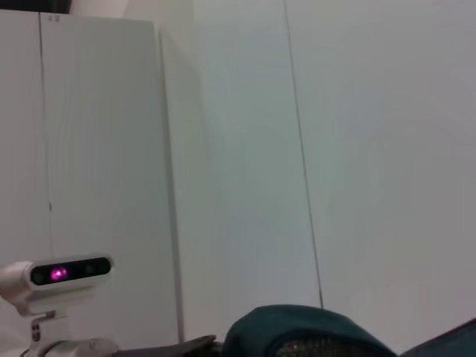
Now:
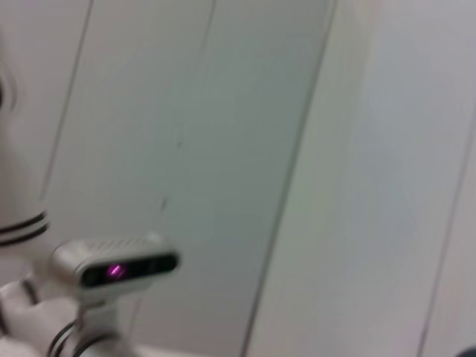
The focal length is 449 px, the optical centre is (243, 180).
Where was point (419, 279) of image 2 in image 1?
[304, 247]
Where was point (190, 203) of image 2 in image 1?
[87, 253]
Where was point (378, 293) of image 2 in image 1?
[278, 271]
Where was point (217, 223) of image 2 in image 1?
[122, 262]
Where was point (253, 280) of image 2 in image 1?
[175, 303]
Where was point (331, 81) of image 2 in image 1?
[185, 97]
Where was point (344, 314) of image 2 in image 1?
[259, 301]
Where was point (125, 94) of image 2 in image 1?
out of view
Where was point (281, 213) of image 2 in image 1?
[181, 232]
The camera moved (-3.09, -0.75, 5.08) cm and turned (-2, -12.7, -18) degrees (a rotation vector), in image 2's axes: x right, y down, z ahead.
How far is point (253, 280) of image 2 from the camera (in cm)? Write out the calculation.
Match in image 1: (175, 303)
Lens distortion: small
With the camera's turn undone = (175, 303) rotated by (2, 12.7, 18) degrees = (242, 274)
Shift in x = 242 - 253 = -11 px
Pixels from centre = 242 - 243 = -1 px
Depth = (focal length * move right - pixels from centre * move ahead) / shift = (449 * (-3.09) - (-1) * 5.08) / (-11) = (-1387.41 - (-5.08)) / (-11) = -1382.33 / (-11) = 125.7 cm
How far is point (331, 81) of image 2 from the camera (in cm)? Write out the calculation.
Match in image 1: (185, 97)
Lens distortion: small
With the camera's turn undone = (185, 97) rotated by (2, 12.7, 18) degrees = (315, 82)
Shift in x = 315 - 331 = -16 px
Pixels from centre = 315 - 243 = 72 px
Depth = (focal length * move right - pixels from centre * move ahead) / shift = (449 * (-3.09) - 72 * 5.08) / (-16) = (-1387.41 - 365.76) / (-16) = -1753.17 / (-16) = 109.6 cm
